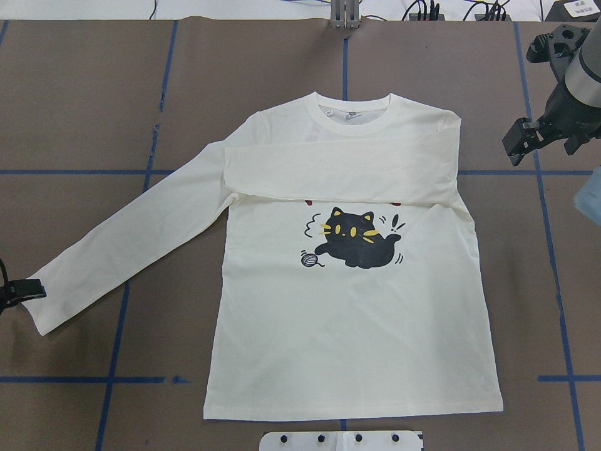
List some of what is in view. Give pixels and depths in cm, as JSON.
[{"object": "aluminium frame post", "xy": [344, 14], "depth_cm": 99.3}]
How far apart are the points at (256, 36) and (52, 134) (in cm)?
49.0
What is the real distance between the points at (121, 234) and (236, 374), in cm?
35.7
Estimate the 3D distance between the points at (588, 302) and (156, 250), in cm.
81.6
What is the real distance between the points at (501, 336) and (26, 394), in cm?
82.6
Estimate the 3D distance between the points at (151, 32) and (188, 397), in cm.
81.8
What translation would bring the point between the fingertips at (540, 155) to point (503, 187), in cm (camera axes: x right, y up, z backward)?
0.7, -3.5, -19.8
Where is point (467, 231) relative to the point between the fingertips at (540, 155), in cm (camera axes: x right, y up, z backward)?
-7.5, -12.4, -15.8
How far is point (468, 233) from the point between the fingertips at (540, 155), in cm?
21.6
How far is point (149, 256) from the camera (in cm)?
82.6
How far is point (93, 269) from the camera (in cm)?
82.0
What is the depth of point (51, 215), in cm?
85.8
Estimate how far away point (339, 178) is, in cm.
88.9
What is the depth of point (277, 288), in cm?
81.0
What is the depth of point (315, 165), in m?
0.899
